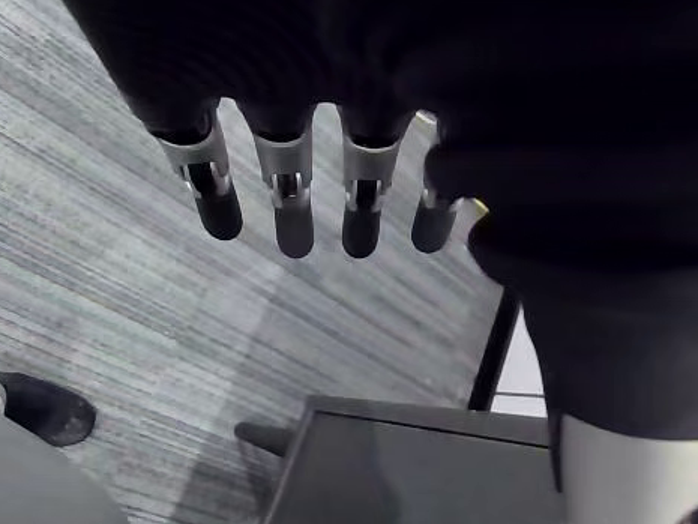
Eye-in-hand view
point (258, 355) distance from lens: 62 cm
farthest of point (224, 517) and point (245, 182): point (245, 182)
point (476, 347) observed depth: 83 cm
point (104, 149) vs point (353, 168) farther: point (104, 149)
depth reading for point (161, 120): 11 cm
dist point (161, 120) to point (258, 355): 54 cm
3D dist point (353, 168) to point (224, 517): 57 cm
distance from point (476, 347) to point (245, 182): 50 cm
